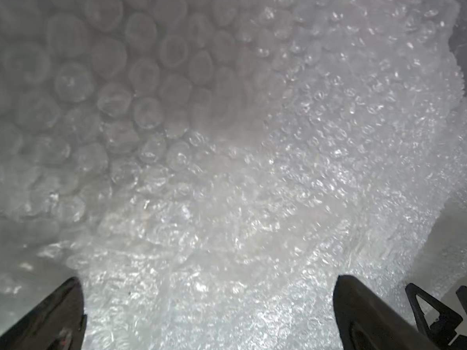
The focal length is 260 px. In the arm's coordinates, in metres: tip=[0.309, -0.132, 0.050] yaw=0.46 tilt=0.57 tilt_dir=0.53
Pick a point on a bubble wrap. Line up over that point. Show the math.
Bubble wrap: pixel (169, 108)
Going straight down, the gripper lands at: (173, 243)
Offset right in the image ≈ 0.002 m
Offset up in the image ≈ 0.059 m
Image right, in the arm's axes = (cos(yaw), sin(yaw)) = (cos(0.46), sin(0.46)) = (0.896, 0.444)
Image up, in the arm's axes = (-sin(yaw), cos(yaw)) = (-0.444, 0.896)
Move = offset right × image right + offset up × image up = 0.002 × (0.896, 0.444) + 0.059 × (-0.444, 0.896) = (-0.024, 0.054) m
New position = tip + move = (0.309, -0.132) + (-0.024, 0.054) = (0.285, -0.078) m
Length of the move = √((-0.024)² + 0.054²) = 0.059 m
Lined up before the move (within 0.02 m)? 0.059 ≥ 0.02, so no
